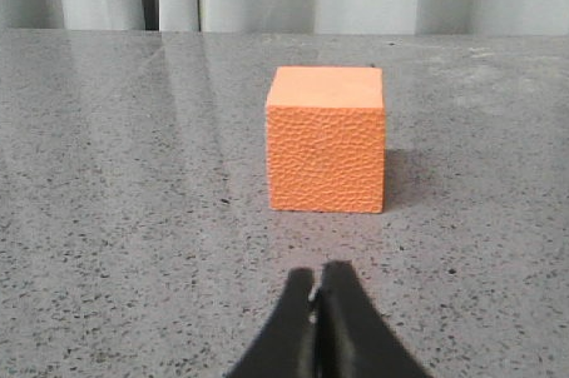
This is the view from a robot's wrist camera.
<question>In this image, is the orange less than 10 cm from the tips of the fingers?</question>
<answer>no</answer>
